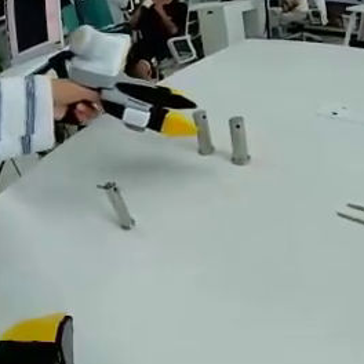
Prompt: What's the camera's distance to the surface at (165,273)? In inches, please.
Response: Estimated at 11.1 inches.

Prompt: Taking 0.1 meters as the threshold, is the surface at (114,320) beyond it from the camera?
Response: yes

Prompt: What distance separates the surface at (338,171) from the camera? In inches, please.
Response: I'd say 13.4 inches.

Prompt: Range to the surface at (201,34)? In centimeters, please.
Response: It's 334.5 centimeters away.

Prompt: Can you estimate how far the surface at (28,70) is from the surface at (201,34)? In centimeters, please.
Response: About 327.1 centimeters.

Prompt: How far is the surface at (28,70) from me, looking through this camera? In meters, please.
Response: The depth is 0.549 meters.

